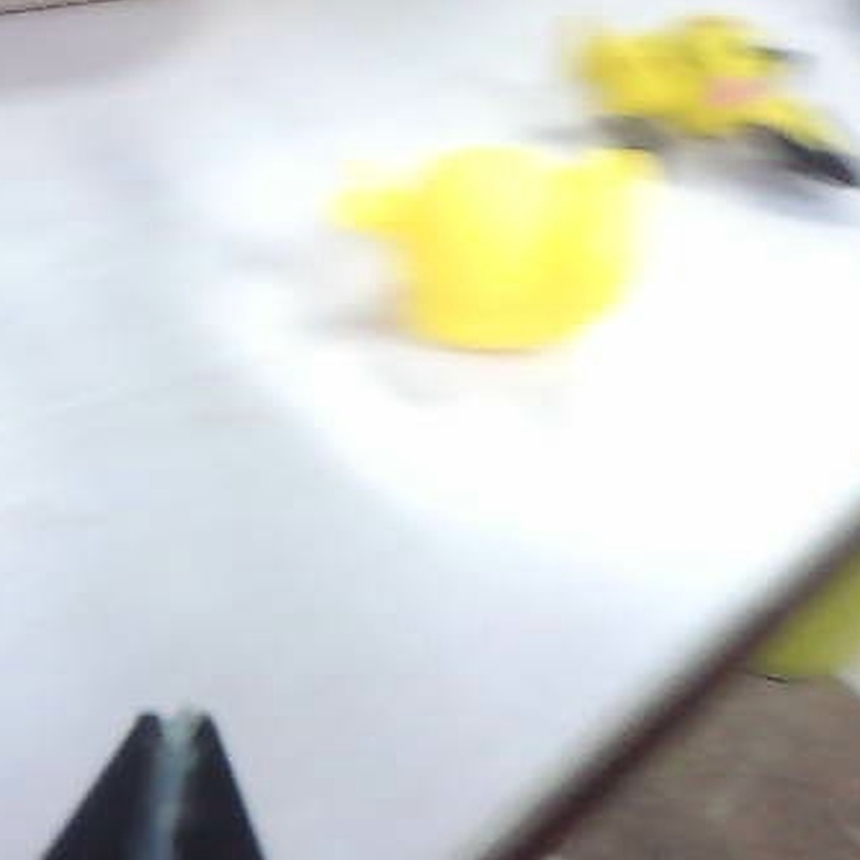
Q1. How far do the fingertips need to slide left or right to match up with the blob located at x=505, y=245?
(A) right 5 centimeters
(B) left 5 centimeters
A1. A

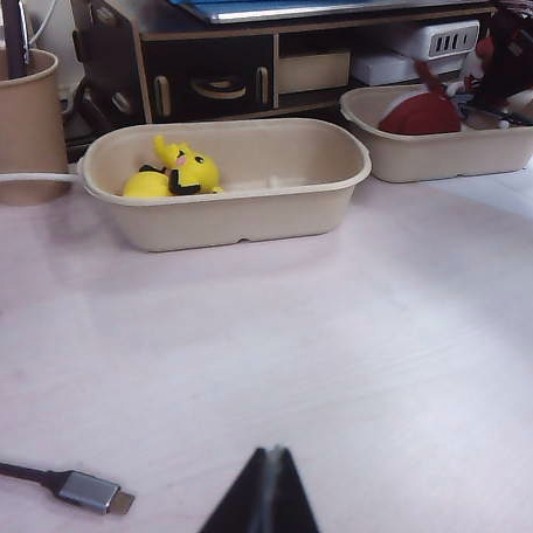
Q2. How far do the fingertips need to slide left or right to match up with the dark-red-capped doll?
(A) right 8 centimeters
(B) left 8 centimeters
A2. A

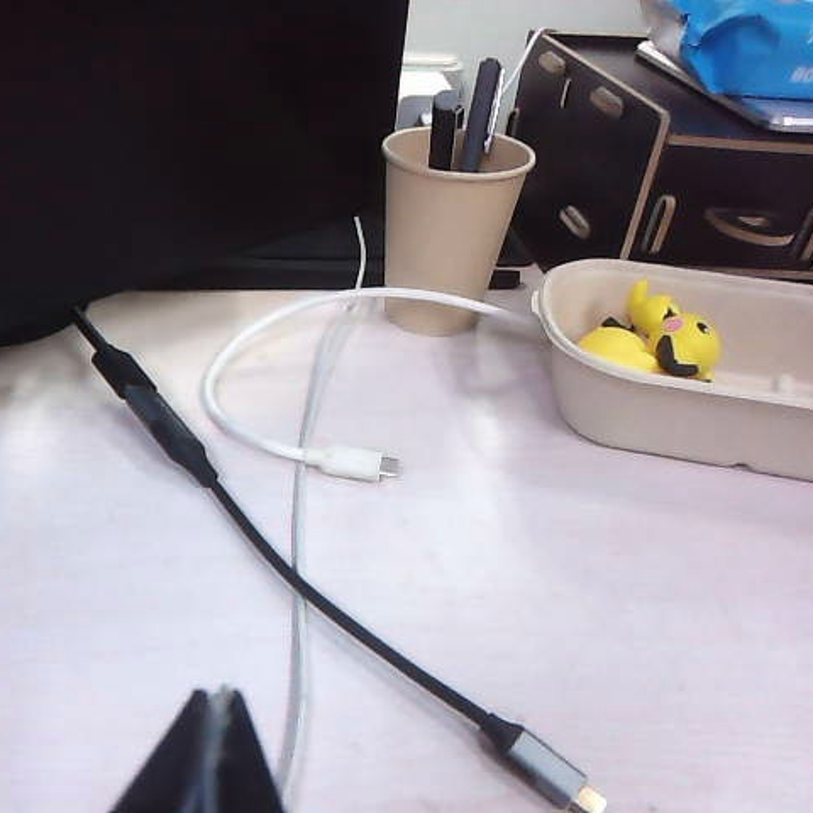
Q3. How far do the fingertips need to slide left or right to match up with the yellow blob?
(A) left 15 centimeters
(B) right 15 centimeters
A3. B

